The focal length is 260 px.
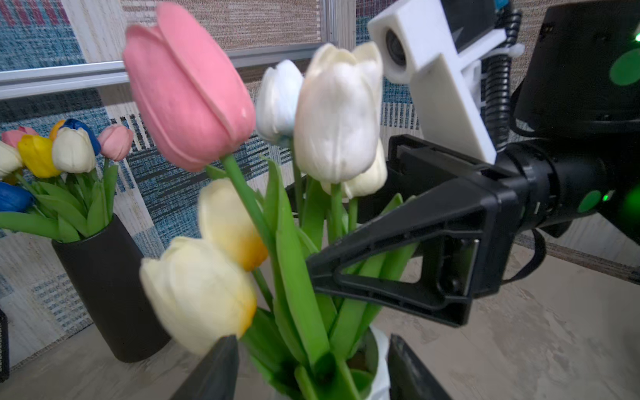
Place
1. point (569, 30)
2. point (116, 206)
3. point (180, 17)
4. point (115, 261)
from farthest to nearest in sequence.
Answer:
1. point (116, 206)
2. point (115, 261)
3. point (569, 30)
4. point (180, 17)

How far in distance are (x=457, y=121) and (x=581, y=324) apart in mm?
476

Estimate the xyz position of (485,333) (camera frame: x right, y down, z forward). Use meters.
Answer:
(0.254, 0.191, 0.409)

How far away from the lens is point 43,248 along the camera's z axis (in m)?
0.409

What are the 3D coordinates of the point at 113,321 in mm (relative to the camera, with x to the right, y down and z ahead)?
(-291, 160, 353)

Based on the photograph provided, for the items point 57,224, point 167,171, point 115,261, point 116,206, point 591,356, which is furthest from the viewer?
point 167,171

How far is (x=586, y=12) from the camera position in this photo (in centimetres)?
13.3

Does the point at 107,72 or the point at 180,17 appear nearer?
the point at 180,17

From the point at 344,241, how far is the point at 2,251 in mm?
559

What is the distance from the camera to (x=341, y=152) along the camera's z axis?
0.104 metres

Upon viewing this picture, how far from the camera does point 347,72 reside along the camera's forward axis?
0.095 metres

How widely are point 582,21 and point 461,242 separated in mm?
120

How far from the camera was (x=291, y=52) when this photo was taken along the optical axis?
60.9cm

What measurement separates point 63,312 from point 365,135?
627 mm

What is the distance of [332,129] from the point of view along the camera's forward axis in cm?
10.1

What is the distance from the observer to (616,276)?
1.743ft

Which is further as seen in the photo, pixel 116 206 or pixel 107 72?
pixel 116 206

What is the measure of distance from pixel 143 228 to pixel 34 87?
10.77 inches

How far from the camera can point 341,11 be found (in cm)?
69.5

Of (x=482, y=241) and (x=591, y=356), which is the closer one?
(x=482, y=241)

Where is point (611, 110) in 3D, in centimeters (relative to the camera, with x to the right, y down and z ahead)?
(15.1, -4.3, 14.2)

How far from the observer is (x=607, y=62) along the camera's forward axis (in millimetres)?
135

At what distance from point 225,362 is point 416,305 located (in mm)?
94
